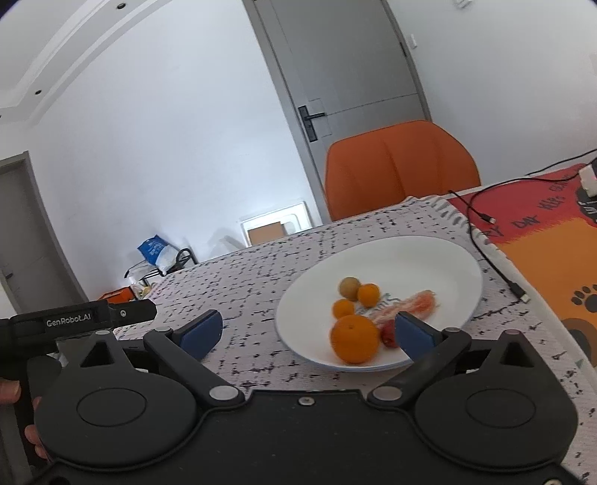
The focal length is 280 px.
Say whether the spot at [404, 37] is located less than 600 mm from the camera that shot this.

No

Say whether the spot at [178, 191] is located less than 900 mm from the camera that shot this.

No

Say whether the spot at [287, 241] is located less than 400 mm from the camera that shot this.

No

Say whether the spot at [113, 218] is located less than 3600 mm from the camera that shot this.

Yes

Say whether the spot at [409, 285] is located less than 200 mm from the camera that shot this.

No

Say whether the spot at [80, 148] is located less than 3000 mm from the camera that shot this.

Yes

